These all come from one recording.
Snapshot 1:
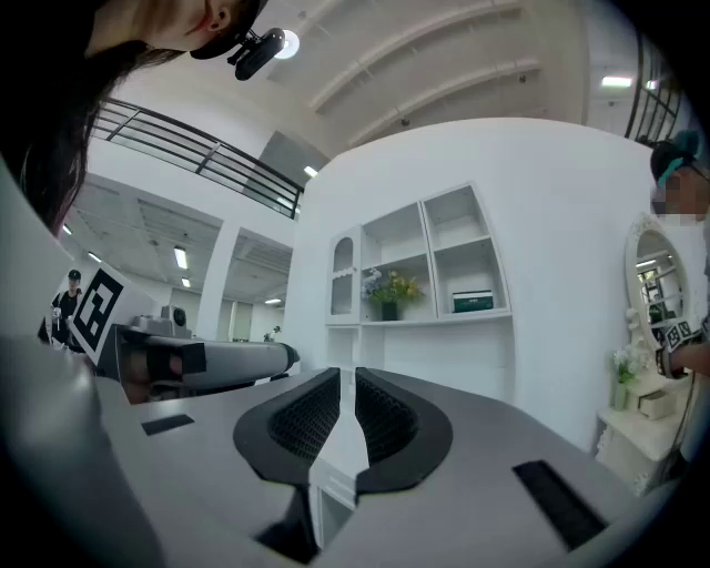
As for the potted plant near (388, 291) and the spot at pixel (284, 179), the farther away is the spot at pixel (284, 179).
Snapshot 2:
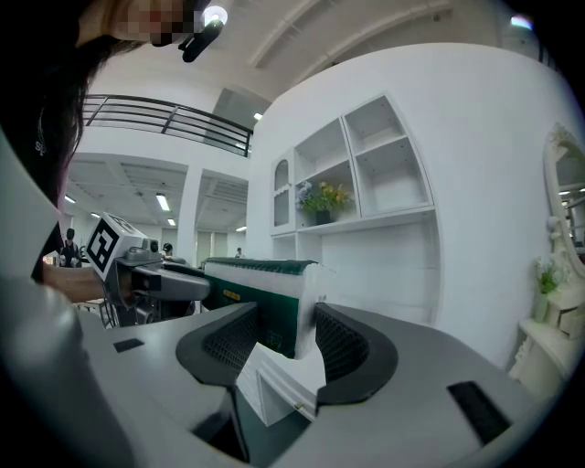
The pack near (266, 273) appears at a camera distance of 0.1 m.
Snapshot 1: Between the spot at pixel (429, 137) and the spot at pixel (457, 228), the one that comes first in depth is the spot at pixel (457, 228).
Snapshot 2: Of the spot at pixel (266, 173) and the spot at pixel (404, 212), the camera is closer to the spot at pixel (404, 212).
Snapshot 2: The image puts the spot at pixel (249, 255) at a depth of 2.1 m.
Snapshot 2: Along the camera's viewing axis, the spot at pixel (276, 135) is 1.8 m out.
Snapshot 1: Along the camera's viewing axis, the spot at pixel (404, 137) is 1.4 m out.
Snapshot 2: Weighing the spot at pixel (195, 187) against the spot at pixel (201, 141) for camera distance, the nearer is the spot at pixel (195, 187).
